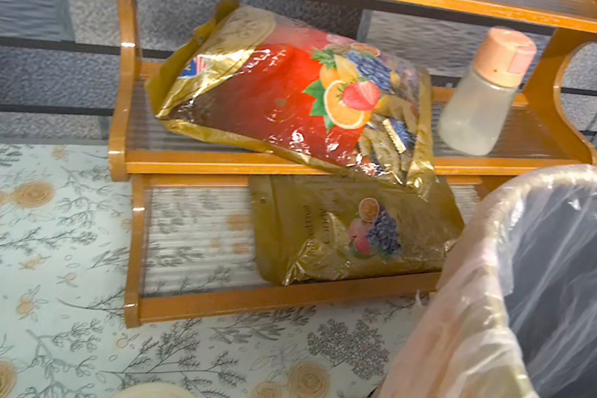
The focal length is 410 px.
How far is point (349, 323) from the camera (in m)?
0.448
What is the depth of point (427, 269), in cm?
48.6
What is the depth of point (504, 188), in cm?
23.1
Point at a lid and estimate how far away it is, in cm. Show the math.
Location: (507, 51)
Edges: (481, 44), (527, 68)
Size in the image = √((527 - 481)² + (68 - 44)²) = 52 px
Actual size ≈ 4.7 cm
Distance = focal length · actual size / size in the image = 410 · 4.7 / 52 = 37.1 cm
